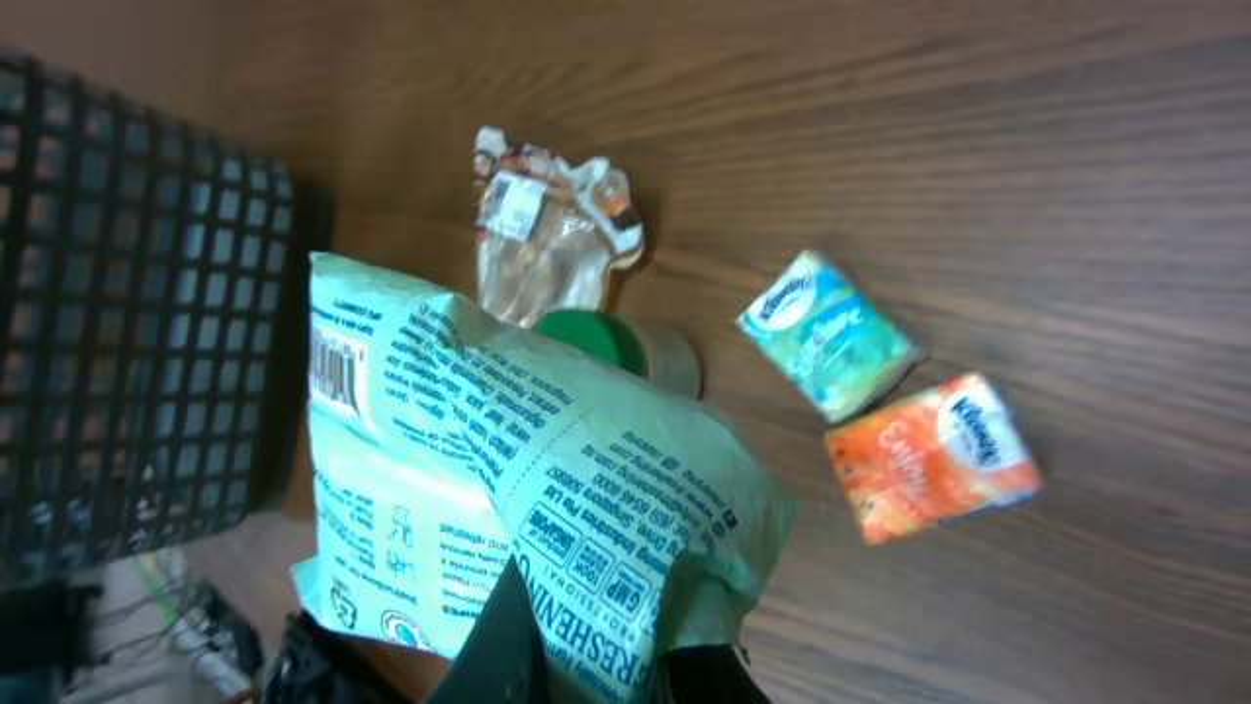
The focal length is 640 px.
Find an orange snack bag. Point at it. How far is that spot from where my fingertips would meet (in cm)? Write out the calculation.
Where the fingertips would meet: at (618, 582), depth ≈ 9.5 cm
Orange snack bag: at (931, 458), depth ≈ 26.6 cm
Forward = object depth - fingertip depth = 26.6 - 9.5 = 17.1 cm
Right of the fingertips ≈ 13.2 cm
Down from the fingertips ≈ 1.1 cm
Distance = √(forward² + right² + down²) = √(17.1² + 13.2² + 1.1²) = 21.6 cm
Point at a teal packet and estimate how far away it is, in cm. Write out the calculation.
Position in the image: (818, 331)
Opposite edges: (772, 283), (882, 394)
Size in pixels = √((882 - 772)² + (394 - 283)²) = 156 px
Actual size ≈ 7.4 cm
Distance from the camera = focal length × actual size / size in pixels = 640 × 7.4 / 156 = 30.4 cm
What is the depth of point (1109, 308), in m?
0.258
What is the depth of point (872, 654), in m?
0.299
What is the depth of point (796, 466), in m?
0.328
